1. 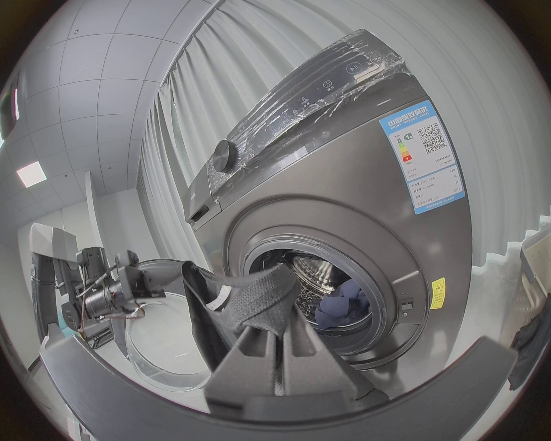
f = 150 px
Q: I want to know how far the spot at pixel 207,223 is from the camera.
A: 369mm
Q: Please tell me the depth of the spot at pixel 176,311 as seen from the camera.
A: 308mm
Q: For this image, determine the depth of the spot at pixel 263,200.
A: 242mm
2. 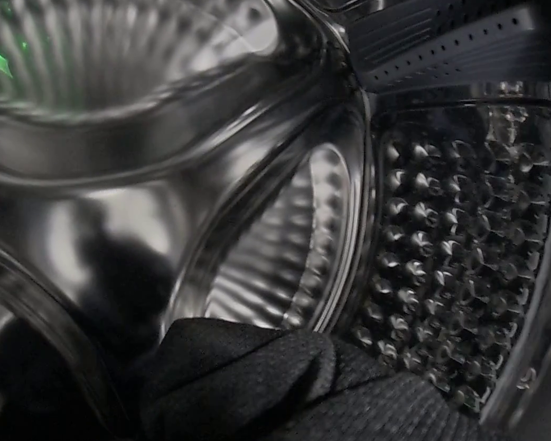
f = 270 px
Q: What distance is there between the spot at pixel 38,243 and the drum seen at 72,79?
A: 95mm
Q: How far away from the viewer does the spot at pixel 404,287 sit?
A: 254mm
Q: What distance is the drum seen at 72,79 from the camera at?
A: 118mm
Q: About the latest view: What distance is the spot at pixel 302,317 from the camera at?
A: 301mm
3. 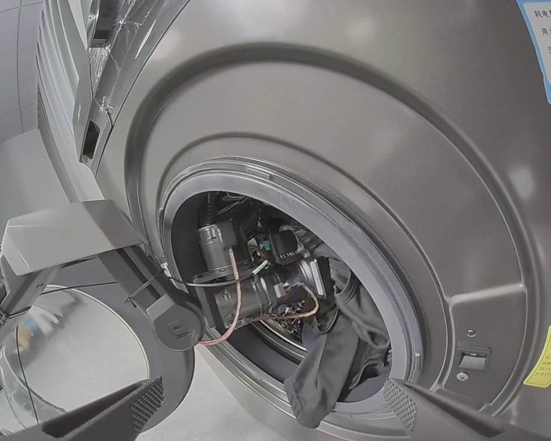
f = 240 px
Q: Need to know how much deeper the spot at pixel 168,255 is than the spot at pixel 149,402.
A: 230mm
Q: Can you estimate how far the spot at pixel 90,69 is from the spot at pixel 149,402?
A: 325mm
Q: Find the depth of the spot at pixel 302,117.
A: 123mm
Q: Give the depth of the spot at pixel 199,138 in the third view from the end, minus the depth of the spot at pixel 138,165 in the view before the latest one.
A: 939mm
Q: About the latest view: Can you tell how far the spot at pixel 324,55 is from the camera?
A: 94mm
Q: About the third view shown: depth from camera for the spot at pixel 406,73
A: 78mm
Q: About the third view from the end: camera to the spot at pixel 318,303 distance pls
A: 515mm
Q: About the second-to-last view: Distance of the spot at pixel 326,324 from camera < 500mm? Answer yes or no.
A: yes
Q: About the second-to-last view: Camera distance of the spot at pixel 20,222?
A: 109mm
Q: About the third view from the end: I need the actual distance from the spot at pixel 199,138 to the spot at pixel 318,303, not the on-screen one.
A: 1413mm
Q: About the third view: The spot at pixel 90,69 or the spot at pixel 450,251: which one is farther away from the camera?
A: the spot at pixel 90,69
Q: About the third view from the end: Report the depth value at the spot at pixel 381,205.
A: 148mm
